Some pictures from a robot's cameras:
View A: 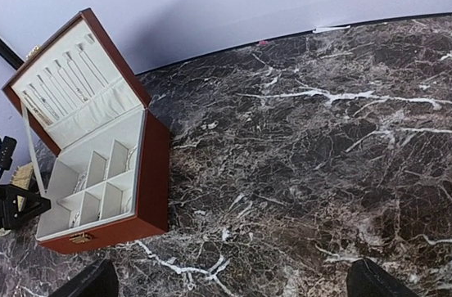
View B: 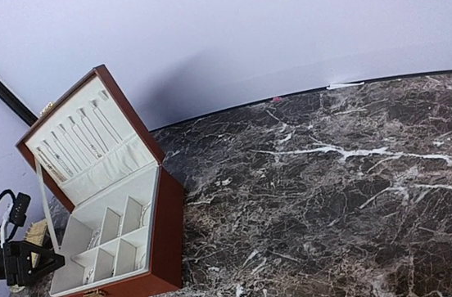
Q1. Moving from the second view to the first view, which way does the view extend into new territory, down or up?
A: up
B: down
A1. B: down

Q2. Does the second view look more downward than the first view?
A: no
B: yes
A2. A: no

